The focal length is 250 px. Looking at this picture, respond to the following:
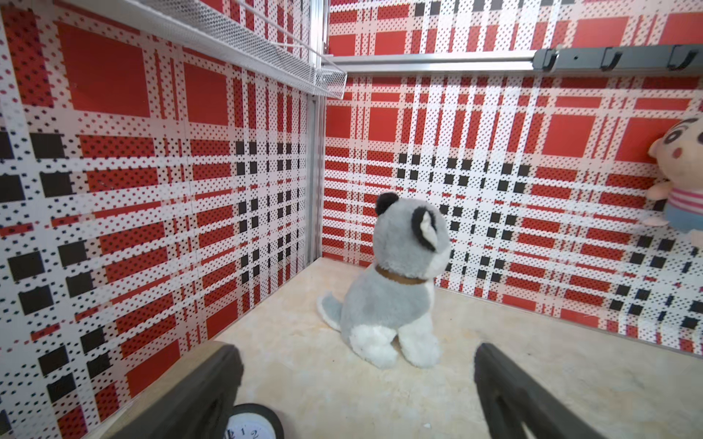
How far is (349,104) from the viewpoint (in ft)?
1.962

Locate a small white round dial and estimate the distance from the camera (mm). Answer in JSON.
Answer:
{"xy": [251, 421], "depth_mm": 239}

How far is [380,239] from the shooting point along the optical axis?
351 millimetres

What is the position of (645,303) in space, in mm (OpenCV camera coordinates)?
(585, 162, 495)

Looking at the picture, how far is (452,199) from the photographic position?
1.879 ft

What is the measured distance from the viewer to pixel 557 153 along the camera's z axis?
0.483m

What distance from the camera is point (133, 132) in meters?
0.281

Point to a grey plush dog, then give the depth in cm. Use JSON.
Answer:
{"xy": [399, 296], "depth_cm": 33.8}

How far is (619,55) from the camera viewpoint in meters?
0.377

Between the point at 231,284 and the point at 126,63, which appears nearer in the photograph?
the point at 126,63

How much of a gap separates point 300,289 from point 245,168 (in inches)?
9.93

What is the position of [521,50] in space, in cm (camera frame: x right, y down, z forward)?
(30.9, -28.9, 45.7)

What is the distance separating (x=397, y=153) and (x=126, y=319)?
0.545 meters

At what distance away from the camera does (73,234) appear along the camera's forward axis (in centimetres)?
24.8

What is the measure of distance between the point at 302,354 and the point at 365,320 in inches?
4.21

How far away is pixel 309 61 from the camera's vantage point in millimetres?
542

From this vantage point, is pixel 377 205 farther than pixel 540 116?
No

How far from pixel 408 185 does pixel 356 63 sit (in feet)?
0.938

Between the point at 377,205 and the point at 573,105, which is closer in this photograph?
the point at 377,205
